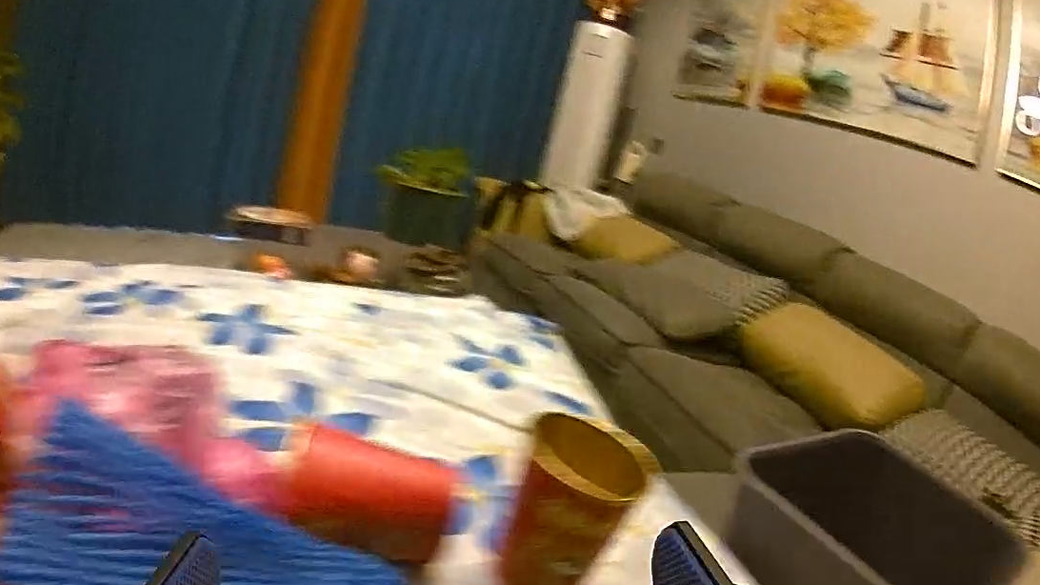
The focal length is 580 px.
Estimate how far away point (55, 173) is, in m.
2.572
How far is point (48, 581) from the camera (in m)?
0.149
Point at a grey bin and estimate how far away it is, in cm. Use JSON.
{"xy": [859, 511], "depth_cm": 44.1}
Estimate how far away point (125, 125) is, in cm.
260.6
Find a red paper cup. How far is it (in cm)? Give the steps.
Location: (372, 497)
Endpoints: (291, 471), (447, 522)
Size in pixels = sqrt((447 - 291)^2 + (522 - 471)^2) = 164 px
Actual size: about 7.6 cm
Distance = focal length * actual size / size in pixels = 580 * 7.6 / 164 = 26.9 cm
